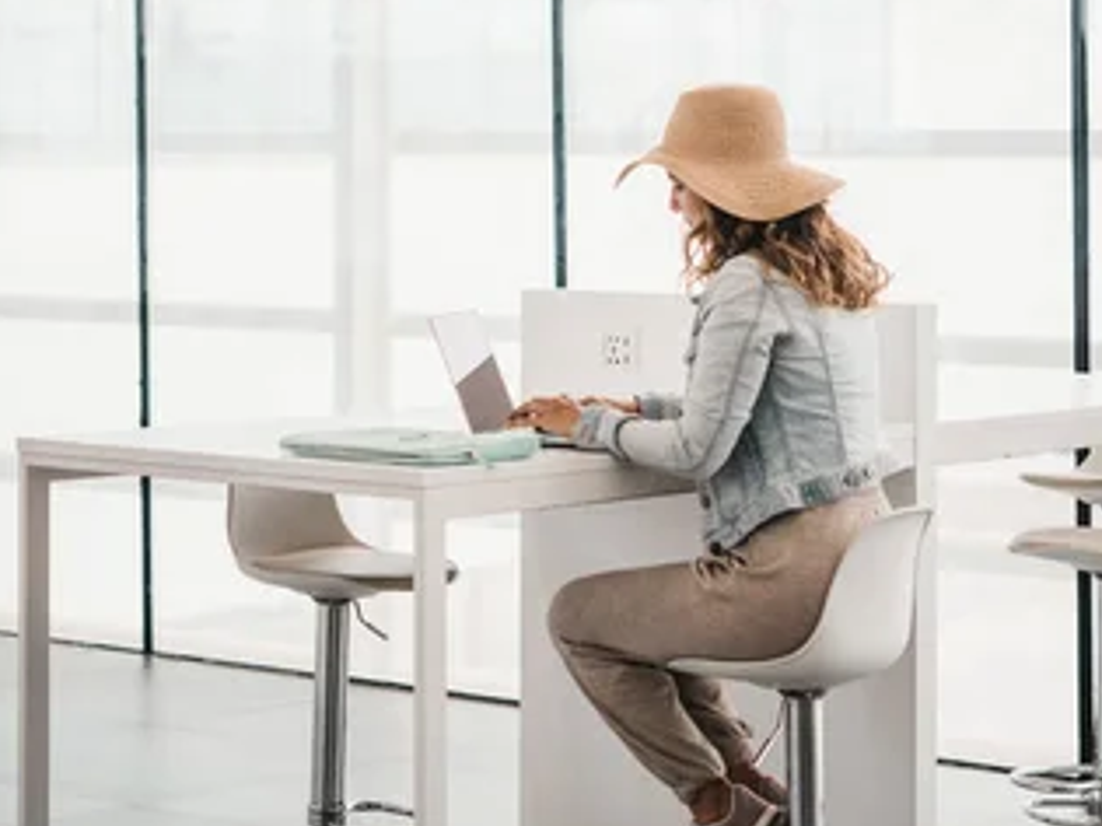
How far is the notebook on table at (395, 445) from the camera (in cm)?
469.5
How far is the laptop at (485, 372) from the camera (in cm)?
504.3
